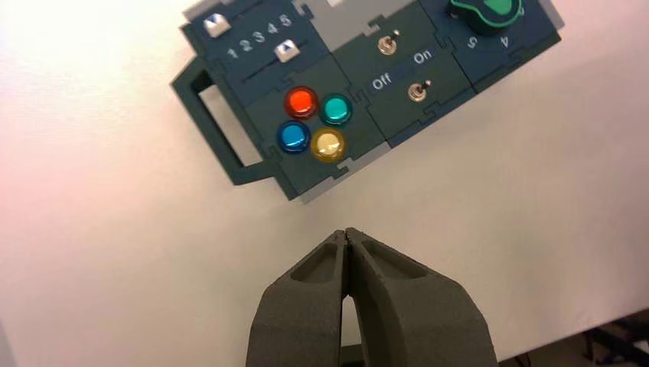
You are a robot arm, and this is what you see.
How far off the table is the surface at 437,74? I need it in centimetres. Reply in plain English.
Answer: Relative to the table, the height of the surface at 437,74 is 8.6 cm.
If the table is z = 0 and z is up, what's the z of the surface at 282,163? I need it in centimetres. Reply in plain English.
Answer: Measured up from the table, the surface at 282,163 is at 8.6 cm.
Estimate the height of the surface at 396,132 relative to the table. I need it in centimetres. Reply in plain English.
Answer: Relative to the table, the height of the surface at 396,132 is 8.6 cm.
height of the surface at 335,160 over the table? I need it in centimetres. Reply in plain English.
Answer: Relative to the table, the height of the surface at 335,160 is 8.7 cm.
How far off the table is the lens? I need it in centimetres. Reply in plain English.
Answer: The lens's height over the table is 40.0 cm.
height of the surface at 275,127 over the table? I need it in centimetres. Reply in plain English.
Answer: The surface at 275,127 is 8.6 cm above the table.
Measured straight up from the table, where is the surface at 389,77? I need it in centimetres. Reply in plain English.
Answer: The surface at 389,77 is 8.6 cm above the table.
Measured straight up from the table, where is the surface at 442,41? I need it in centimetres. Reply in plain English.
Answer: Relative to the table, the height of the surface at 442,41 is 8.6 cm.
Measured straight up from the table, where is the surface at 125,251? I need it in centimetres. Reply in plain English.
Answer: Relative to the table, the height of the surface at 125,251 is 0.0 cm.
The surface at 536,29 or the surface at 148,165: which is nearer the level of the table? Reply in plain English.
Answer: The one that's lower is the surface at 148,165.
